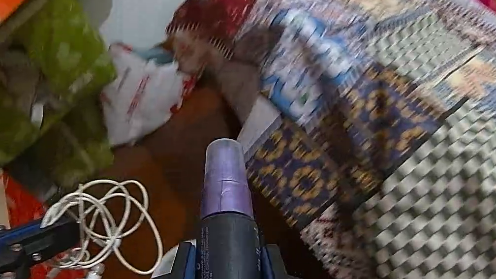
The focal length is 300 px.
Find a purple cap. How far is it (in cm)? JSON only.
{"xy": [225, 185], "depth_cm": 13.0}
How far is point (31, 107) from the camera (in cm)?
57.7
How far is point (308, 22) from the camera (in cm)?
33.5
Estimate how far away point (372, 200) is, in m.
0.31
